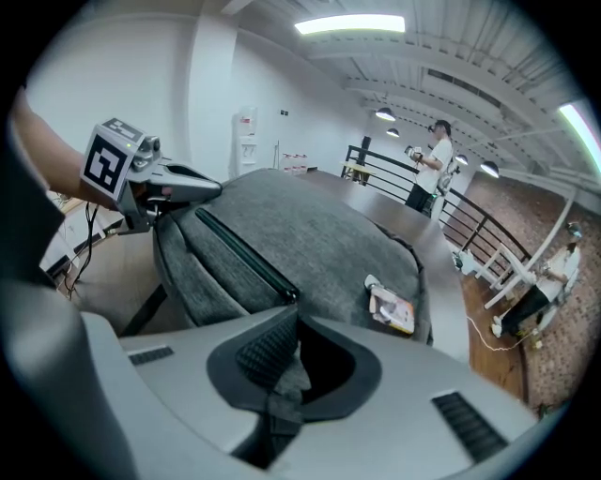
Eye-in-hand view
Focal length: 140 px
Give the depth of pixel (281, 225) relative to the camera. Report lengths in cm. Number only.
16.4
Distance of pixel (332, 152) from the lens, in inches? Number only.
163.0
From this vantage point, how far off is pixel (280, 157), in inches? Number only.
113.4
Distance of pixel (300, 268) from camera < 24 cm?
Yes
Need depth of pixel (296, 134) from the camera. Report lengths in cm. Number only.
281.2
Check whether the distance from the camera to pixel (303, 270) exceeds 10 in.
No
